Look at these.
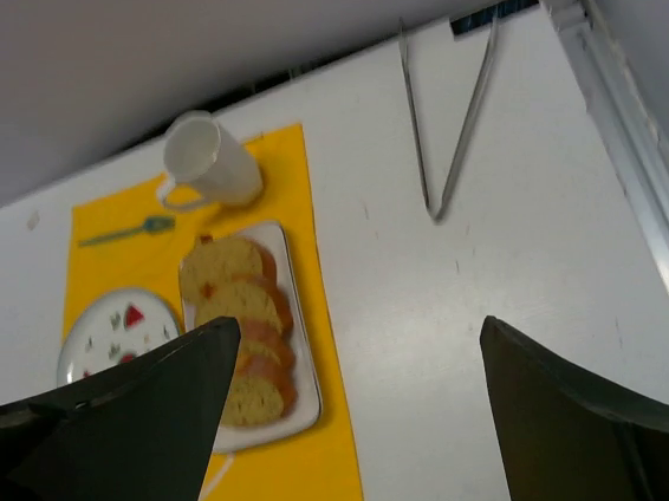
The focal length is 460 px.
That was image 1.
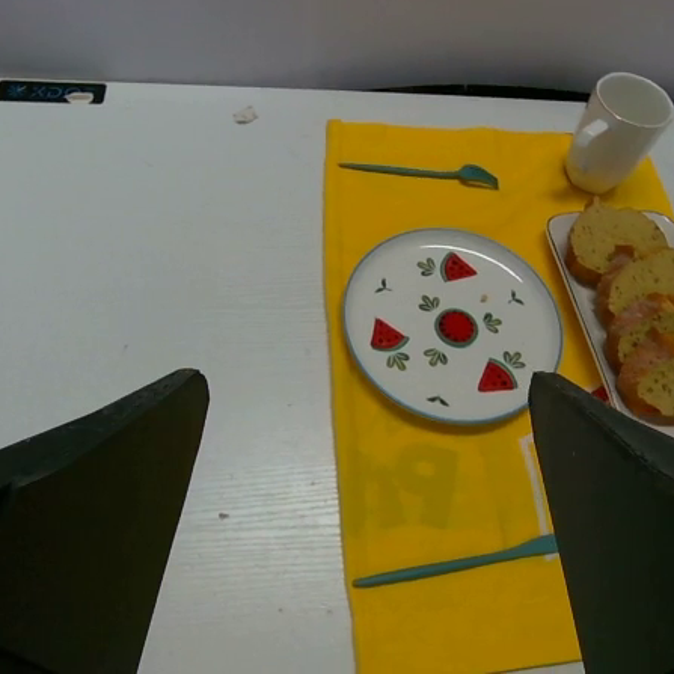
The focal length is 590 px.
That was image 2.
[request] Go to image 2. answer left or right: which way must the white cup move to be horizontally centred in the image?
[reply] left
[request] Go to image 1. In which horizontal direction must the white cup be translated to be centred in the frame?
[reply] right
